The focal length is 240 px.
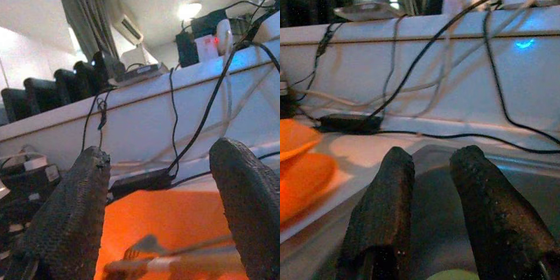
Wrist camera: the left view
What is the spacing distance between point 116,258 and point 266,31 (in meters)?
0.454

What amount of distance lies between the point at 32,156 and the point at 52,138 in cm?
7.8

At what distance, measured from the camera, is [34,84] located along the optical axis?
2.129ft

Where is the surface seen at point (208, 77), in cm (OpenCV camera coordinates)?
(13.8, -12.5, 47.6)

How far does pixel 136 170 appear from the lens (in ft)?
1.837

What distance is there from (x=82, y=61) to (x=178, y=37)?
25.1 centimetres

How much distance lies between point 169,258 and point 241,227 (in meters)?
0.127

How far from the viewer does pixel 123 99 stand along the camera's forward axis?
53.2cm

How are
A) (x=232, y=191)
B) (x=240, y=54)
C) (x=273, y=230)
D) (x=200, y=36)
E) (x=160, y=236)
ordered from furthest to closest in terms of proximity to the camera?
(x=200, y=36) → (x=240, y=54) → (x=160, y=236) → (x=232, y=191) → (x=273, y=230)

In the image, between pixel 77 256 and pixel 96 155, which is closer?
pixel 77 256

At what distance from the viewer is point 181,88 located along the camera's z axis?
502 millimetres

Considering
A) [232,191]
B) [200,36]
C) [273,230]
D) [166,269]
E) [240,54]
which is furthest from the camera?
[200,36]

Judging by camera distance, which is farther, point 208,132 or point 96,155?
point 208,132

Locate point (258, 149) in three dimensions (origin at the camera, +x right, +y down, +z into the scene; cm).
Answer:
(24.7, 2.1, 48.8)

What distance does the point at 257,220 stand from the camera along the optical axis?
0.215 feet

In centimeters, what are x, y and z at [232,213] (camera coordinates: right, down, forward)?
(3.3, 2.6, 8.2)

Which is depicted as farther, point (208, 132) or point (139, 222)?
point (208, 132)

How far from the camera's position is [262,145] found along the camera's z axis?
489 mm

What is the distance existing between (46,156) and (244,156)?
2.050 feet

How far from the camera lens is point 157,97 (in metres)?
0.520

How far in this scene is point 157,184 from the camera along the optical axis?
502 millimetres

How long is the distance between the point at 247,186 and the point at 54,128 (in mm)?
596

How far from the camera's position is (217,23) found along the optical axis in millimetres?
506
